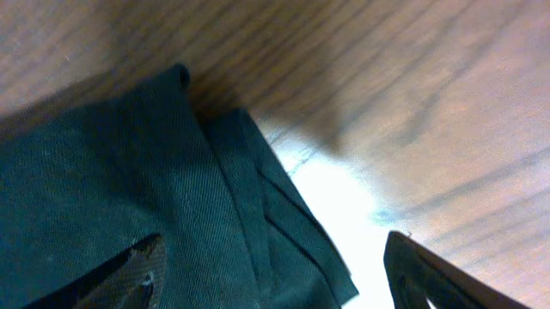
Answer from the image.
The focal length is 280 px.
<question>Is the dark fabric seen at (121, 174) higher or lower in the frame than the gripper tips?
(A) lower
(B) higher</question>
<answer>B</answer>
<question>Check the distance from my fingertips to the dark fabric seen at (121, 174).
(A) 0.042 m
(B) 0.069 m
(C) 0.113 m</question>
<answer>B</answer>
